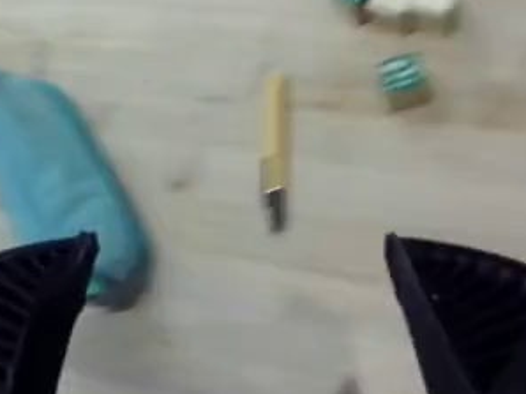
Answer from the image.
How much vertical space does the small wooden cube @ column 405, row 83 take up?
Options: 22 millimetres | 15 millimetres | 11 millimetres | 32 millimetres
32 millimetres
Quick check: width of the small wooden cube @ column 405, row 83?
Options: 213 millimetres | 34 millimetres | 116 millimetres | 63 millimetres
34 millimetres
